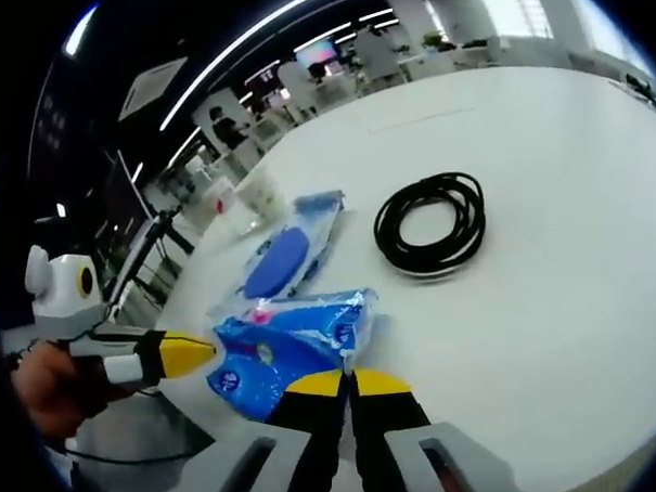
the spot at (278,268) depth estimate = 266 millimeters
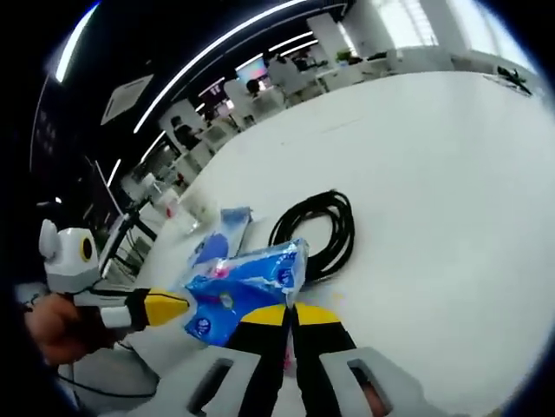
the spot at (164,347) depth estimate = 200 millimeters
